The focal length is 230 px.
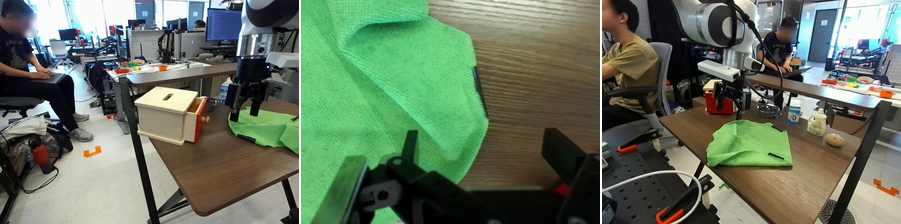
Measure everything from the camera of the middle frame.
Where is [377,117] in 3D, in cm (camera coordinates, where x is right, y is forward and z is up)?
(-6.4, 19.8, -0.5)

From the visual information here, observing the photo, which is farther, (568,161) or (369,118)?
(369,118)

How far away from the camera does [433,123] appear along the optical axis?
0.651 feet

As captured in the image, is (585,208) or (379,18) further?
(379,18)

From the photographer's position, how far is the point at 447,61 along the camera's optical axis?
19.4cm

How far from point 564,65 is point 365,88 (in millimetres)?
178

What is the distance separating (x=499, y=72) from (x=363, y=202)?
0.155 m

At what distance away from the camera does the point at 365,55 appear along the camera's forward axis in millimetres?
173

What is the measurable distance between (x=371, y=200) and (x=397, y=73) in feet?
0.362

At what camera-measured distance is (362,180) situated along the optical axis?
3.88 inches

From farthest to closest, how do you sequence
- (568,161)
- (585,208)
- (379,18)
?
(379,18) → (568,161) → (585,208)

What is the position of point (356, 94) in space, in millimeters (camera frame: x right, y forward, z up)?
(-79, 190, 14)

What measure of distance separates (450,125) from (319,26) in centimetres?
13.2

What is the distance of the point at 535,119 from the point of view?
221 mm

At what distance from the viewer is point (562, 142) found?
13.6 cm

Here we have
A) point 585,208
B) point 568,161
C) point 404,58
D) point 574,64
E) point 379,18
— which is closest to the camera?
point 585,208

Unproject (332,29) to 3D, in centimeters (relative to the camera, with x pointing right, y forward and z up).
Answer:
(-9.2, 17.7, 6.5)

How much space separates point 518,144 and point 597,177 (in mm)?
132

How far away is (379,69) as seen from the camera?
0.178 m

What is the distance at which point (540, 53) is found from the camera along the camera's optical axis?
0.678 ft

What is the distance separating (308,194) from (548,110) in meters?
0.236

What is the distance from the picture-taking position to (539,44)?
205 millimetres
